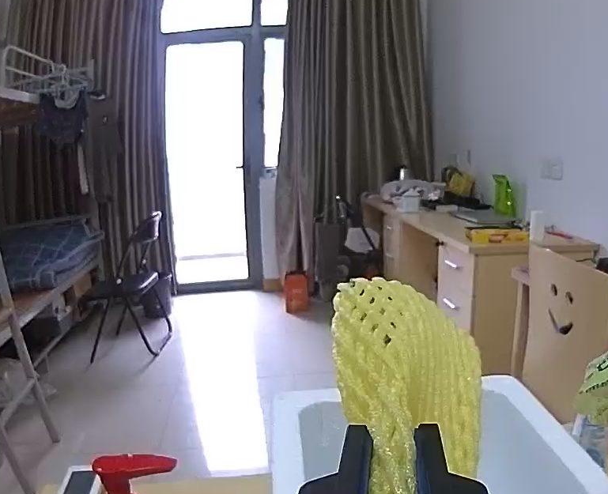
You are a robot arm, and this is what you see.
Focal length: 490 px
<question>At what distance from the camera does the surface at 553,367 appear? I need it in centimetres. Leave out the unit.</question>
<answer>106</answer>
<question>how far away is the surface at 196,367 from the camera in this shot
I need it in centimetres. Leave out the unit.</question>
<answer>249</answer>
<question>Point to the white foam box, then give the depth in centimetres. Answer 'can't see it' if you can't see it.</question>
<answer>553,459, 23 centimeters</answer>
